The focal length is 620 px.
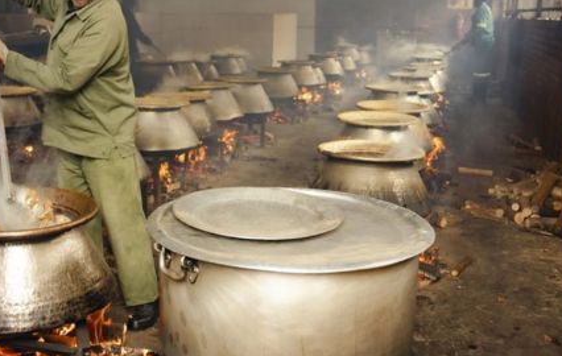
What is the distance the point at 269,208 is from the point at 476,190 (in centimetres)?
549

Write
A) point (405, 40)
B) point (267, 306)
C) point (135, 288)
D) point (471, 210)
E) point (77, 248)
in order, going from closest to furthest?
point (267, 306)
point (77, 248)
point (135, 288)
point (471, 210)
point (405, 40)

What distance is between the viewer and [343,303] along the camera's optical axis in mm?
2371

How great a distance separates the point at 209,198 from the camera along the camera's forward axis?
3.22m

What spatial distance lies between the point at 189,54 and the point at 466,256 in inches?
409

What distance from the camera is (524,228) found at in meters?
6.53

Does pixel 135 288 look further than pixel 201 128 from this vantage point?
No

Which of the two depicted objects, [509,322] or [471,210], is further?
[471,210]

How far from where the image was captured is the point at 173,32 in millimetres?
15268

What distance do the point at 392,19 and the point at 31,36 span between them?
43.2 ft

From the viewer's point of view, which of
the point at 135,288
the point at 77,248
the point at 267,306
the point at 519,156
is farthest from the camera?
the point at 519,156

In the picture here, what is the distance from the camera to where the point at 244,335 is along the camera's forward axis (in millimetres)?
2383

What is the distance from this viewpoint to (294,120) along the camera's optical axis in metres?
12.7

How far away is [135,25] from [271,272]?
1097 centimetres

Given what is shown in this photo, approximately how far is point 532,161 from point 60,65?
7525 mm

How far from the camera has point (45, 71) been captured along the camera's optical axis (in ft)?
10.9

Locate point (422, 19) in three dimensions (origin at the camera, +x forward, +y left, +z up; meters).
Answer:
(21.79, -4.88, 5.49)

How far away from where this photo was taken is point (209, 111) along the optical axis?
7807mm

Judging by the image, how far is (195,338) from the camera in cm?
251

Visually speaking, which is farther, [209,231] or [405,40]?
[405,40]

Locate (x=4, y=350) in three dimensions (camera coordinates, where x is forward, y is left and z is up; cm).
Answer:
(330, 149, -93)

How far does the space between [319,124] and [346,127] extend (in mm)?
6900

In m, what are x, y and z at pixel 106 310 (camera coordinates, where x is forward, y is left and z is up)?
(3.73, 1.06, -0.80)
